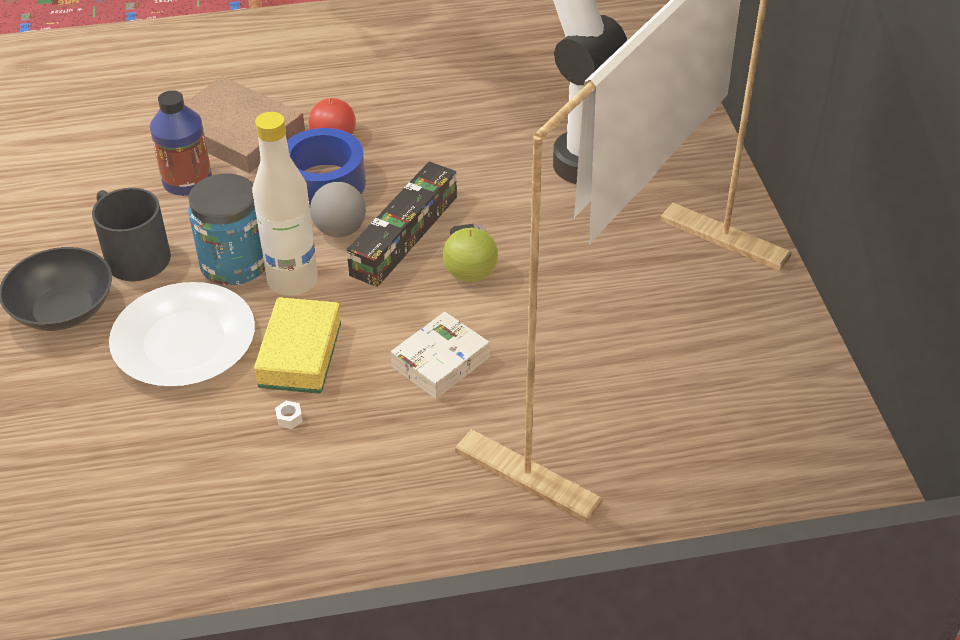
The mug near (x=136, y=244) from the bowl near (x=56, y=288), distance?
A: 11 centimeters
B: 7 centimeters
A
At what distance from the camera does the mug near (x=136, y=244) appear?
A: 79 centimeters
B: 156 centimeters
B
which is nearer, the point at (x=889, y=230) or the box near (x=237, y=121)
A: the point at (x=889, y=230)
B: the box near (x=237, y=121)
A
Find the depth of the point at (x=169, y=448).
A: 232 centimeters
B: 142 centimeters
B
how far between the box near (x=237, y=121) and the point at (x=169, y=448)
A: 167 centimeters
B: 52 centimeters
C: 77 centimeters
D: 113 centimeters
B
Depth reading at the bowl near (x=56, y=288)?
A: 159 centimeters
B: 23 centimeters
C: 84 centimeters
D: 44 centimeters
A
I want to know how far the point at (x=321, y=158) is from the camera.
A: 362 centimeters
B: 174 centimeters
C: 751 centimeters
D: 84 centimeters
B
